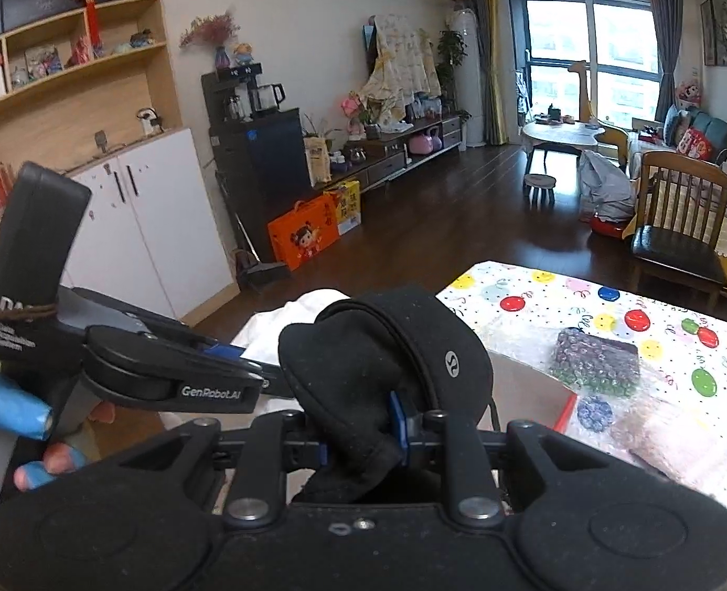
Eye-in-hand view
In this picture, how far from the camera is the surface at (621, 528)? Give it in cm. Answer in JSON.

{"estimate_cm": 4.3}

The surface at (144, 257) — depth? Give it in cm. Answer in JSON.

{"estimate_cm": 162.7}

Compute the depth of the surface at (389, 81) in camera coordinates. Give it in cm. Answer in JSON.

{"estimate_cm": 309.0}

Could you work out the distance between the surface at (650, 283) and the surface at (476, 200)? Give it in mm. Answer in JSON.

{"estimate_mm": 1615}

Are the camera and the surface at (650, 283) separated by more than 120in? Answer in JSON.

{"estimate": false}

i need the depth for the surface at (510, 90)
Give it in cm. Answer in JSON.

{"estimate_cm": 408.5}

